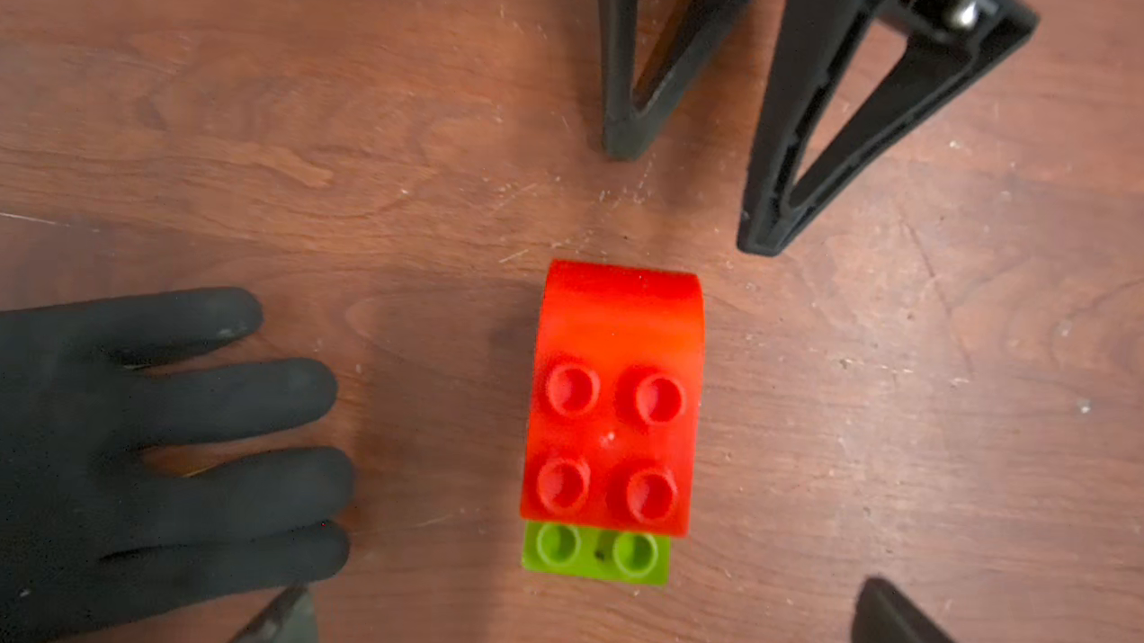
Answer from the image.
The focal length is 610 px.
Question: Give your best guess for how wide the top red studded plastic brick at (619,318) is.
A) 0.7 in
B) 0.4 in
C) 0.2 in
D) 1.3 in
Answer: D

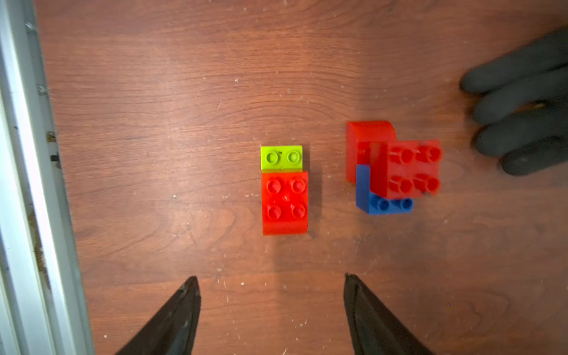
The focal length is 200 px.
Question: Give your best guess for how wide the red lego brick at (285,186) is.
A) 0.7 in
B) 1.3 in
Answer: B

